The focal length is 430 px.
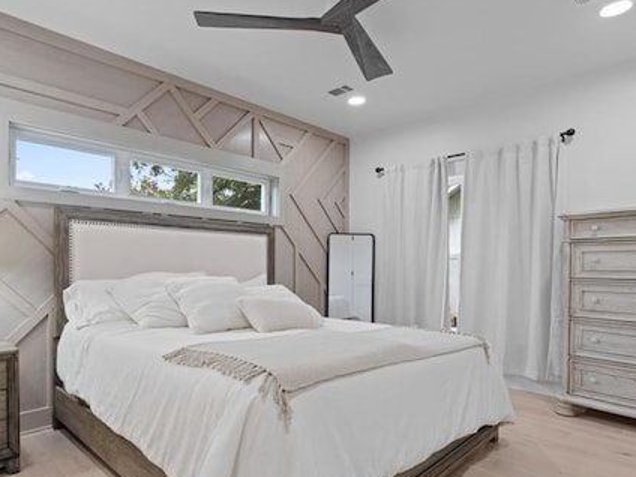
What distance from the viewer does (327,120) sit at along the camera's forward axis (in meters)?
4.76

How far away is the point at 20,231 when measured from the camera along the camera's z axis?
2.65 metres

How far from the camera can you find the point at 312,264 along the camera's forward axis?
480 centimetres

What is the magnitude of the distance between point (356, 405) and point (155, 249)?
226cm

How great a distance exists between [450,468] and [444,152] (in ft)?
10.6

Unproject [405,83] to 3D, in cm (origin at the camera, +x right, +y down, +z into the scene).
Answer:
(74, -134, 388)

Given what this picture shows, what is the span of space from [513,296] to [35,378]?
3.90 meters

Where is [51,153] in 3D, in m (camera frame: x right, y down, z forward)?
(-1.93, -0.61, 2.97)

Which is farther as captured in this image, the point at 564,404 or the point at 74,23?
the point at 564,404

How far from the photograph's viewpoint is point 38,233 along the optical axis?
8.96 feet

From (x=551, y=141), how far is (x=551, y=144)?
0.03m

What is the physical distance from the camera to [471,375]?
235 centimetres

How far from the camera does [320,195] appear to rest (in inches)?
196

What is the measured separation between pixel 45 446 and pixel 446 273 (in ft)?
12.2

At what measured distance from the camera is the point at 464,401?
226cm

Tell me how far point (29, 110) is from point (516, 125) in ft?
13.0

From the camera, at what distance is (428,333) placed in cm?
257

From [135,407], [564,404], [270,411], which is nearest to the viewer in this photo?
[270,411]

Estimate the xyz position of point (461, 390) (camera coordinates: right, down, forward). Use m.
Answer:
(0.74, 0.80, 2.25)

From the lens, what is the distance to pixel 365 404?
1.65m

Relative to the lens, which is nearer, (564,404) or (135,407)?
(135,407)

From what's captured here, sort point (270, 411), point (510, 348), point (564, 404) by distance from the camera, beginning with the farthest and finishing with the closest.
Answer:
point (510, 348), point (564, 404), point (270, 411)

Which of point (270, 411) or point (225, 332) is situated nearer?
point (270, 411)
